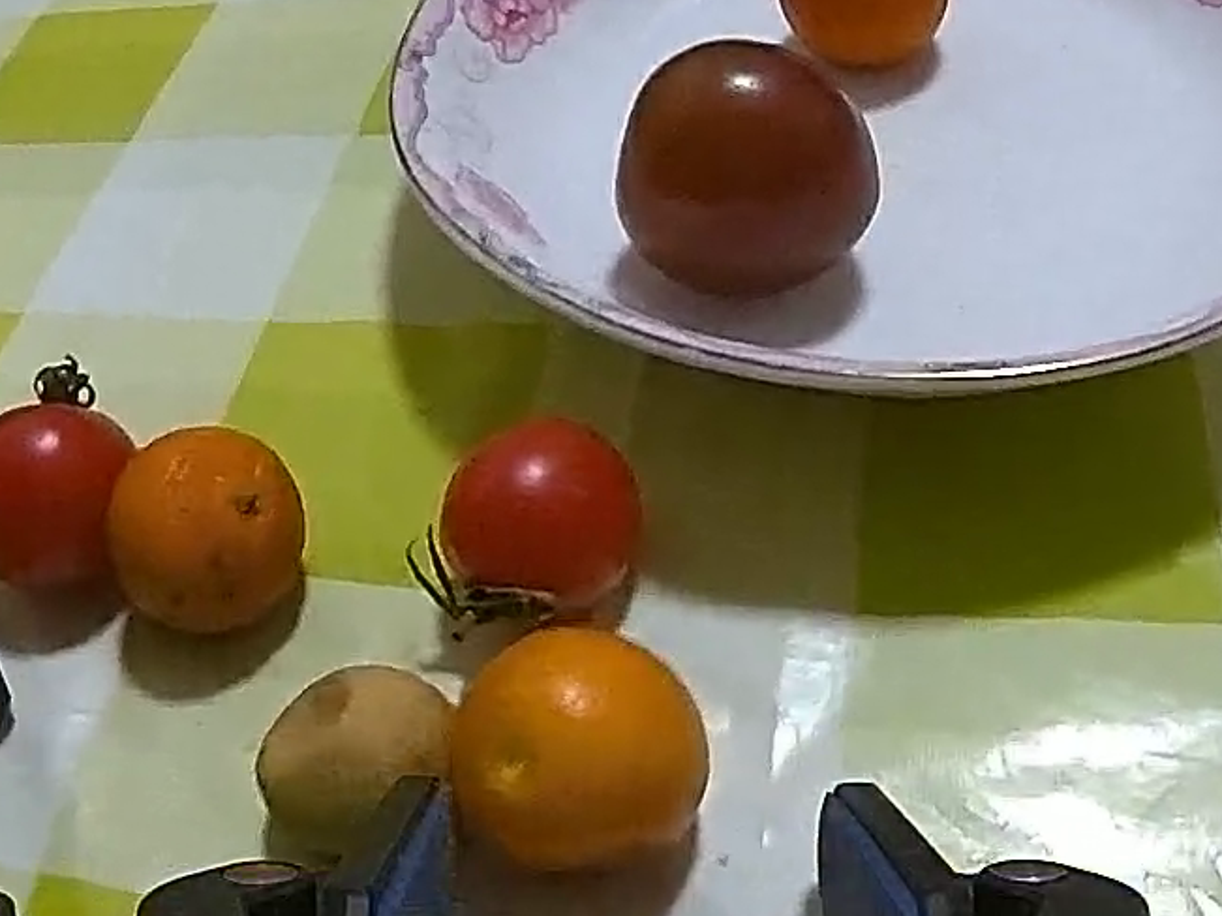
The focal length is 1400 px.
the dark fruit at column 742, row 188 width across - 4.1 centimetres
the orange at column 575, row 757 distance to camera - 15.7 centimetres
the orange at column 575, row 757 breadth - 3.1 centimetres
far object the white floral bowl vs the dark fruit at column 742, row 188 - the white floral bowl
